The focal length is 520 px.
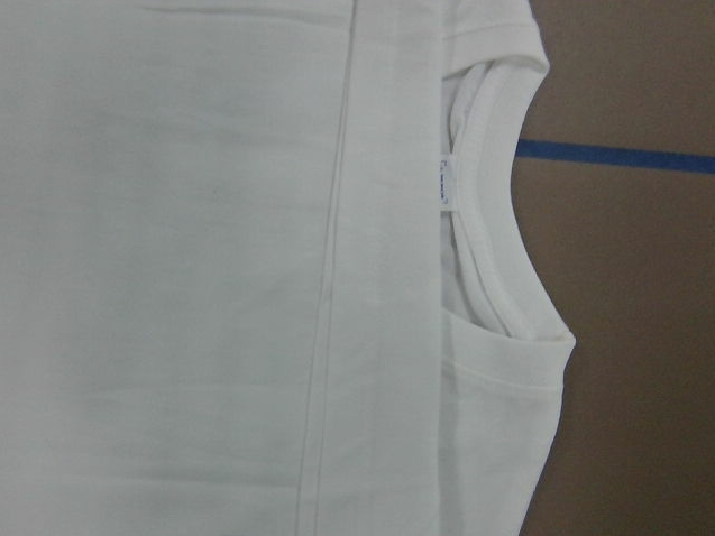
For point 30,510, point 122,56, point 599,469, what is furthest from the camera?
point 122,56

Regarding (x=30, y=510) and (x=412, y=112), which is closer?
(x=30, y=510)

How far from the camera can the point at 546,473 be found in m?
0.235

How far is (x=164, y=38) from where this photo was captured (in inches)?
10.30

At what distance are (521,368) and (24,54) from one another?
0.283 m

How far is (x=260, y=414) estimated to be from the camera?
228 mm

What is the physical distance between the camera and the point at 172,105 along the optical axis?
0.254 metres

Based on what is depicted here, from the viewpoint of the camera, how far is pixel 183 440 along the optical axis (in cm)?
22.4

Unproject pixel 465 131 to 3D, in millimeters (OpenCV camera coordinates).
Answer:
(55, -69, 262)

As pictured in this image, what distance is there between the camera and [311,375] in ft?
0.763

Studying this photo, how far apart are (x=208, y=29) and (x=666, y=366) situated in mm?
281

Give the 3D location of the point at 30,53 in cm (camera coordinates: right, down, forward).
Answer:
(-16.1, -10.6, 25.4)

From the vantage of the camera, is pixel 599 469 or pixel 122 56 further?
pixel 122 56

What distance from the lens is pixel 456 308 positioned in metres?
0.245

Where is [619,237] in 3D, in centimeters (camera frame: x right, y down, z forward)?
(13.2, -1.6, 26.1)

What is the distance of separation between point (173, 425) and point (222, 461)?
0.087 ft

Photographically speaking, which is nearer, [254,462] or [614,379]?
[254,462]

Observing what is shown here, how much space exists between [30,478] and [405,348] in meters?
0.168

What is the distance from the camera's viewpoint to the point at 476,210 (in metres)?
0.255

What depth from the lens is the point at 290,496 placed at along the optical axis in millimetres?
222

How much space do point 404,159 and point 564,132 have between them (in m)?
0.088

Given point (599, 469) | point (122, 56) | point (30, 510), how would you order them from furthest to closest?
1. point (122, 56)
2. point (599, 469)
3. point (30, 510)

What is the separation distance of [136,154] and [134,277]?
6.0 centimetres
